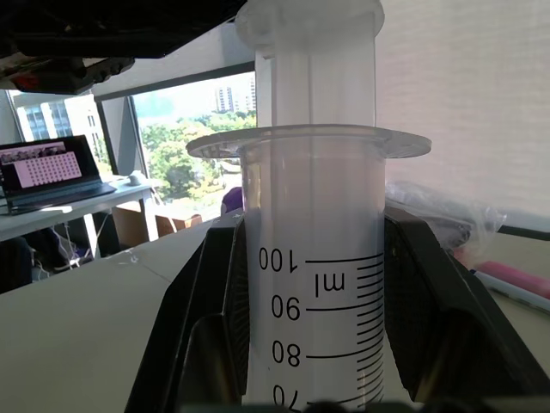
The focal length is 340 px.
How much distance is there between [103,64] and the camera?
124 millimetres

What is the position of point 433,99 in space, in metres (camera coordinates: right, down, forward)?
(0.336, -0.222, 0.693)

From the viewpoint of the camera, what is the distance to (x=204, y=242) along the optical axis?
0.080 m

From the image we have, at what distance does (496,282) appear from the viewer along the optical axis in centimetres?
39.5

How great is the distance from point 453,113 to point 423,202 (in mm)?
298

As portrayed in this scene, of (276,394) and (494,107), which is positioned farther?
(494,107)

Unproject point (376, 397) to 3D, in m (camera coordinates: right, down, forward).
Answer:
(0.027, 0.049, 0.086)

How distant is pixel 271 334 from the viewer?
81 mm

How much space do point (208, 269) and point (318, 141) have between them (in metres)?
0.037

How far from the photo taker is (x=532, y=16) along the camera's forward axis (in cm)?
55.2

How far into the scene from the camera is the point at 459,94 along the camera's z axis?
2.158ft

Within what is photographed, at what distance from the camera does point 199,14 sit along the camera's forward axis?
0.080 metres

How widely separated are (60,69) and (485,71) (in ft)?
2.343

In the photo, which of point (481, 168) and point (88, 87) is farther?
point (481, 168)

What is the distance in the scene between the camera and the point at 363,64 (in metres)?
0.085

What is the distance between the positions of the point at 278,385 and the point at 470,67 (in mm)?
729

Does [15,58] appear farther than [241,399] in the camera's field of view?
Yes

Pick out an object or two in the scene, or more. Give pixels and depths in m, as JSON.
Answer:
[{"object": "syringe", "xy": [313, 258], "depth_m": 0.077}, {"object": "laptop", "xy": [51, 172], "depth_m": 1.322}]
